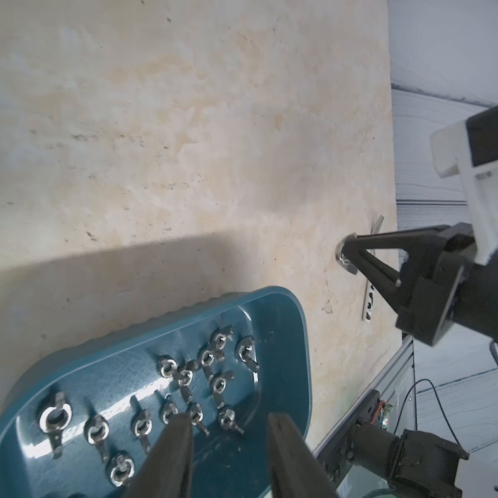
the spare nuts @ <183, 376> less than 90 mm from the end effector fingertips
1) No
2) Yes
1
